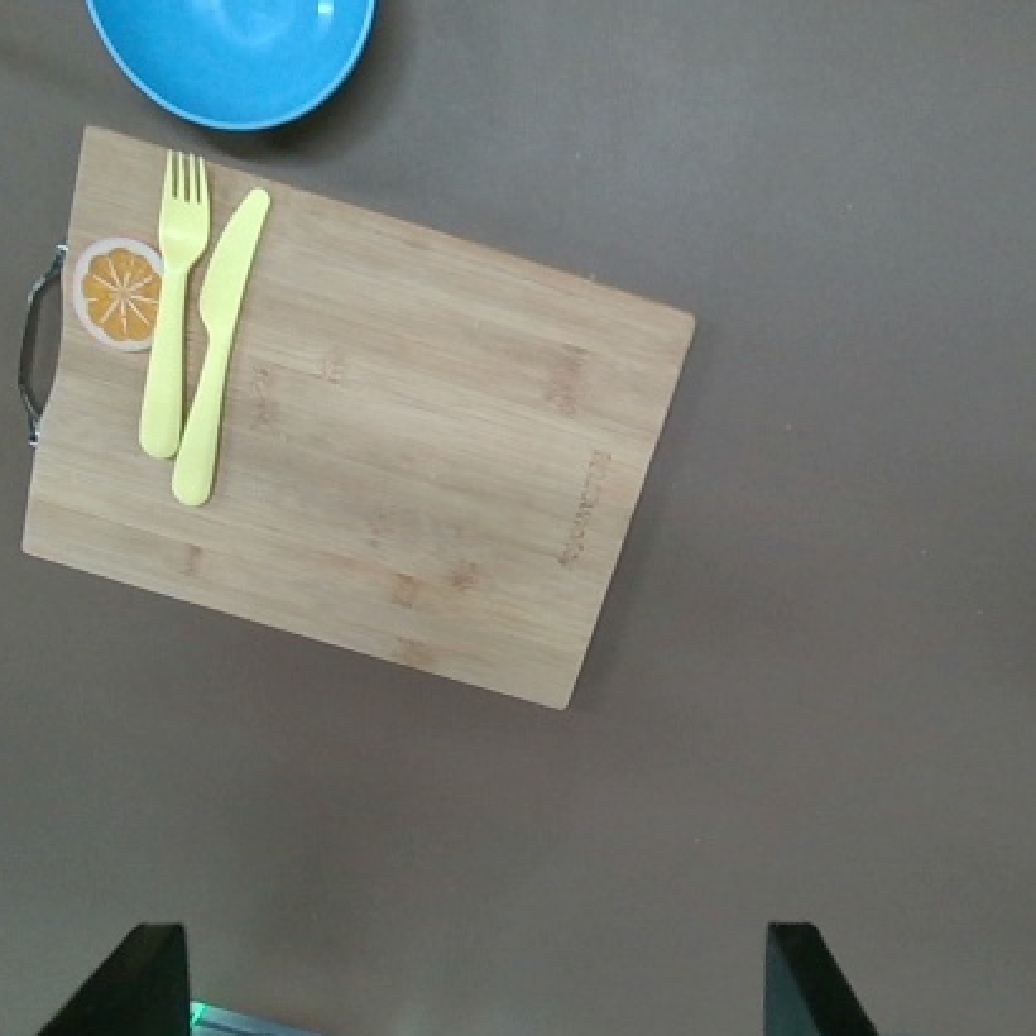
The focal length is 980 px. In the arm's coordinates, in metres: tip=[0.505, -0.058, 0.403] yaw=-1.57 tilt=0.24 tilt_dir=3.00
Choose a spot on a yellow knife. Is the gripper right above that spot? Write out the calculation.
Yellow knife: pixel (233, 259)
Going straight down, the gripper lands at: (546, 456)
Gap right in the image ~ -0.162 m
Gap up in the image ~ 0.107 m
Image right, in the arm's axes = (cos(yaw), sin(yaw)) = (cos(-1.57), sin(-1.57)) = (0.001, -1.000)
Image up, in the arm's axes = (-sin(yaw), cos(yaw)) = (1.000, 0.001)
Move = gap right * image right + gap up * image up = -0.162 * (0.001, -1.000) + 0.107 * (1.000, 0.001) = (0.107, 0.162) m
New position = tip + move = (0.505, -0.058) + (0.107, 0.162) = (0.612, 0.104) m
Length of the move = sqrt(0.107**2 + 0.162**2) = 0.194 m
Lined up (within 0.02 m)? 0.194 >= 0.02, so no
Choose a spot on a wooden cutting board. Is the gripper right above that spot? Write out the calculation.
Wooden cutting board: pixel (445, 405)
Going straight down, the gripper lands at: (546, 456)
Gap right in the image ~ -0.054 m
Gap up in the image ~ 0.028 m
Image right, in the arm's axes = (cos(yaw), sin(yaw)) = (cos(-1.57), sin(-1.57)) = (0.001, -1.000)
Image up, in the arm's axes = (-sin(yaw), cos(yaw)) = (1.000, 0.001)
Move = gap right * image right + gap up * image up = -0.054 * (0.001, -1.000) + 0.028 * (1.000, 0.001) = (0.028, 0.054) m
New position = tip + move = (0.505, -0.058) + (0.028, 0.054) = (0.533, -0.004) m
Length of the move = sqrt(0.028**2 + 0.054**2) = 0.061 m
Lined up (within 0.02 m)? 0.061 >= 0.02, so no
